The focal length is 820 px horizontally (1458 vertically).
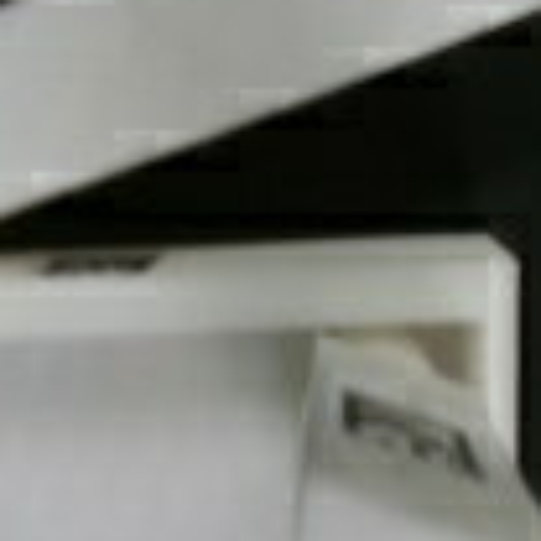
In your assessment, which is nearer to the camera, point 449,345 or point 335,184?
point 449,345

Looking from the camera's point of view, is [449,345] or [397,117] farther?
[397,117]

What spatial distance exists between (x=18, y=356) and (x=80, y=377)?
0.045 feet

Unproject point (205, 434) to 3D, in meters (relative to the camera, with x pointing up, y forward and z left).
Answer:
(-0.020, 0.182, 0.014)

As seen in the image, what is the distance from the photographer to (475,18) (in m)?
0.146

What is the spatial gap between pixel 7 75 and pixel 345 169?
0.068 metres

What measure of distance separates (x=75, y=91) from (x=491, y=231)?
8.8 cm

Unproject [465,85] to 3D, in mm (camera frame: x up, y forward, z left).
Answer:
(22, 175, -42)

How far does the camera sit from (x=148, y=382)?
183 mm

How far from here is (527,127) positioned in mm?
175

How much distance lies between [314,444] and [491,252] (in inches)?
2.77

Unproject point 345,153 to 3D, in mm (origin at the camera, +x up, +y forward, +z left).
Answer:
(14, 178, -16)

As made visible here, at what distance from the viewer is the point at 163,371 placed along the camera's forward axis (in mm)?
182

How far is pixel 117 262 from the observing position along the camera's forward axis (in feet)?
0.553

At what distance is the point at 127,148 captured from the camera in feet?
0.504

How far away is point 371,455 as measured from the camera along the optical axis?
0.331 feet

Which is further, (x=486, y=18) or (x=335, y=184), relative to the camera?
(x=335, y=184)

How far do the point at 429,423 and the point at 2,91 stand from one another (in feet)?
0.281

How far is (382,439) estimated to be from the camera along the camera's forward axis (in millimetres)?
108

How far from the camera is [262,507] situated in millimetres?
182
